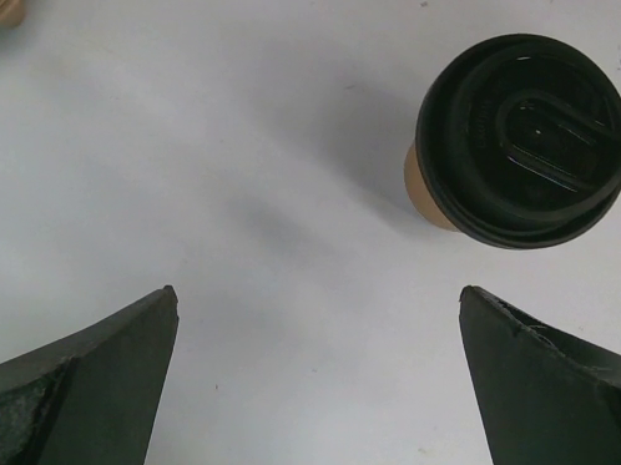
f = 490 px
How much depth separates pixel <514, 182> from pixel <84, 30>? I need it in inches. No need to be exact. around 4 in
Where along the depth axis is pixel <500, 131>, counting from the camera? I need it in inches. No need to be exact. around 7 in
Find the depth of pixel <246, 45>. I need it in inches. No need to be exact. around 11 in
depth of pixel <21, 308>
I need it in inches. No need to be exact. around 11 in
